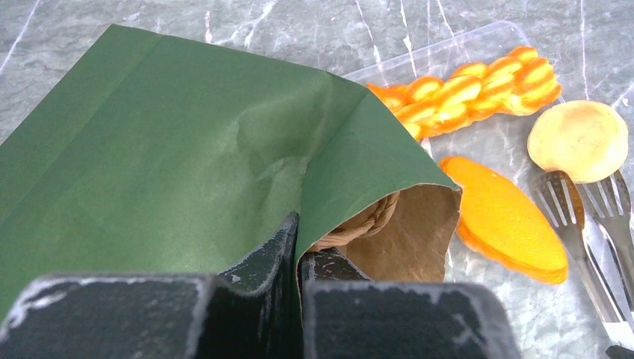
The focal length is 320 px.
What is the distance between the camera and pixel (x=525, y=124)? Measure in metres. 0.363m, roughly.
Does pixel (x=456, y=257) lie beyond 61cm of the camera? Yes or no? no
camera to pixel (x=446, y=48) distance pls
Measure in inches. Close to 14.6in.
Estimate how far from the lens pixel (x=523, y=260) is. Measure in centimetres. It's 26.5cm away.
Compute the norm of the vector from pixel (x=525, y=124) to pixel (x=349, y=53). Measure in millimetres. ~215mm
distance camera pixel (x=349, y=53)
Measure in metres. Maybe 0.358m.
